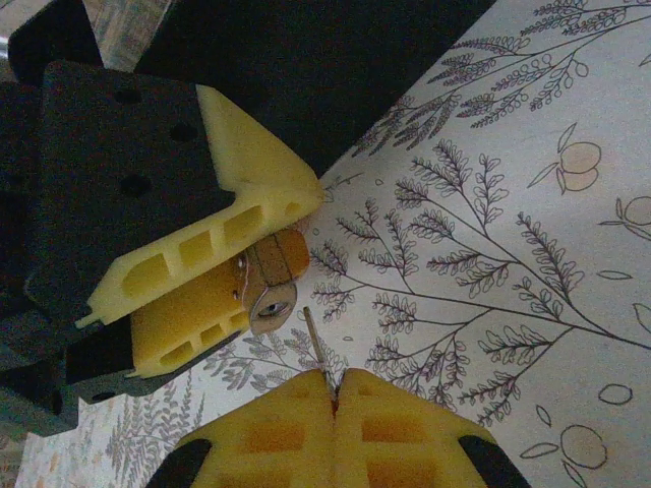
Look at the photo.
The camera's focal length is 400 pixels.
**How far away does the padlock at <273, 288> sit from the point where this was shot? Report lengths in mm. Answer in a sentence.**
The padlock at <273, 288> sits 98 mm from the camera.

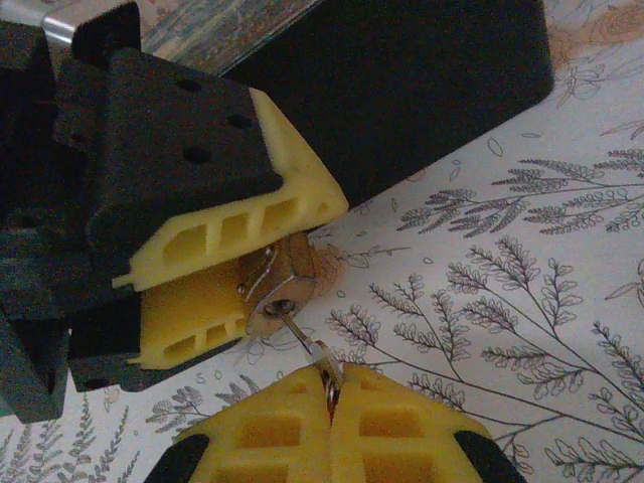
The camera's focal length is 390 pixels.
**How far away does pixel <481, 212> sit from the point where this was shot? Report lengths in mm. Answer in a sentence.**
Pixel <481, 212> sits 150 mm from the camera.

